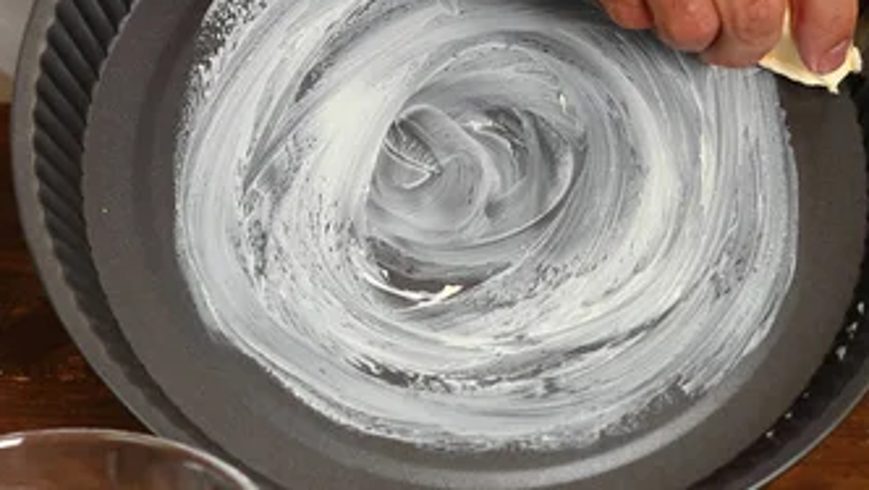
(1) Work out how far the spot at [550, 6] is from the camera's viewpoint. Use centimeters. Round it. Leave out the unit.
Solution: 98
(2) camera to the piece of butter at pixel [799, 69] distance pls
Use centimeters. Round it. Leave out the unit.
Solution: 95
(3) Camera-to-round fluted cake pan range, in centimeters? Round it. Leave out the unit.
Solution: 92
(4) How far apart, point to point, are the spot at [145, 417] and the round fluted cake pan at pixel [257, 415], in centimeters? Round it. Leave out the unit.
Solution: 4
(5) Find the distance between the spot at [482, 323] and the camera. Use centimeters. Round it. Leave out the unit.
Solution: 95
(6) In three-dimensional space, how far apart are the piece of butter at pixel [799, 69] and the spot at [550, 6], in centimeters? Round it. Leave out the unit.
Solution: 8
